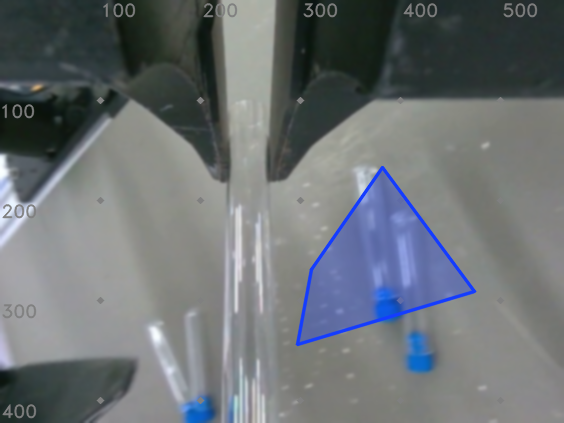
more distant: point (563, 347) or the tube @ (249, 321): point (563, 347)
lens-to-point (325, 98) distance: 0.08 m
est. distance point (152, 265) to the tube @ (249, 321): 0.26 m
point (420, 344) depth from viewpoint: 0.23 m
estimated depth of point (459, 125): 0.22 m
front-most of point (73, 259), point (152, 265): point (152, 265)
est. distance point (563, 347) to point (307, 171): 0.16 m
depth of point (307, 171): 0.27 m
